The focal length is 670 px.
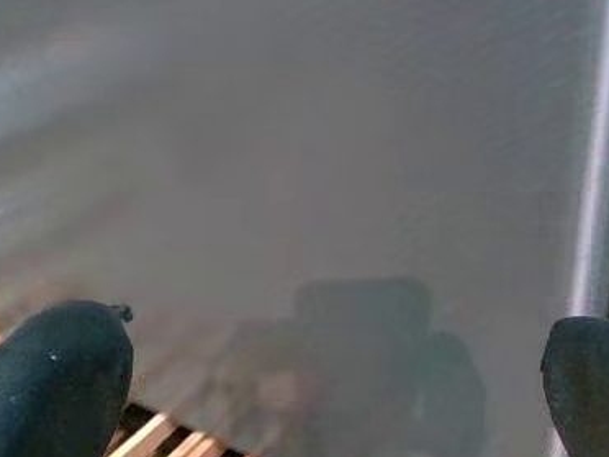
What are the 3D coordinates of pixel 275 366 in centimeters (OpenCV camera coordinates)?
(-1.3, 6.3, 30.3)

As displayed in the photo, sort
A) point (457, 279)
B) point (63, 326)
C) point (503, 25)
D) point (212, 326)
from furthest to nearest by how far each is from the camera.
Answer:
1. point (212, 326)
2. point (457, 279)
3. point (503, 25)
4. point (63, 326)

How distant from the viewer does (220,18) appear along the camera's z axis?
0.732ft

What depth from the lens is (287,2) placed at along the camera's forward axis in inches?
8.07

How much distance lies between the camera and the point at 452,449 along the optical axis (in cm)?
25.7

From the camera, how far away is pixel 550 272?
0.193 m

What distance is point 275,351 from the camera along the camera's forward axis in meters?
0.297

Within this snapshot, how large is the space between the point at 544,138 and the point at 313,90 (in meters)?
0.073

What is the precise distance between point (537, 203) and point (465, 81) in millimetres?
39

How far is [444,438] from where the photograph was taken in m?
0.257

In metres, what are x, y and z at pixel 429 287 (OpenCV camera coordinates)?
(0.041, 0.020, 0.223)

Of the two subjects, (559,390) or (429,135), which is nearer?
(559,390)

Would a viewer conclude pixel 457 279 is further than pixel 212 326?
No

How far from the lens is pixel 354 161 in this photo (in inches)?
8.57

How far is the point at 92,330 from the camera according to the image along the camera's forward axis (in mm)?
86

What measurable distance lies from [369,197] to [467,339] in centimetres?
5.8

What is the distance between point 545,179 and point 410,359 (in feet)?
0.306

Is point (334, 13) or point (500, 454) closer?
point (334, 13)

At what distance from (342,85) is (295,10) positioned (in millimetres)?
26

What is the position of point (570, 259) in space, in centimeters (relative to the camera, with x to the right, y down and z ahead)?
(7.3, 0.9, 18.8)

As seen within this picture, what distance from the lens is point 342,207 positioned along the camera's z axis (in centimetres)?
23.0

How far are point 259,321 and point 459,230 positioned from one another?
11.8 cm

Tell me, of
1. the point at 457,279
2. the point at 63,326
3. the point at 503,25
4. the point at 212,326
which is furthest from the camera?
the point at 212,326
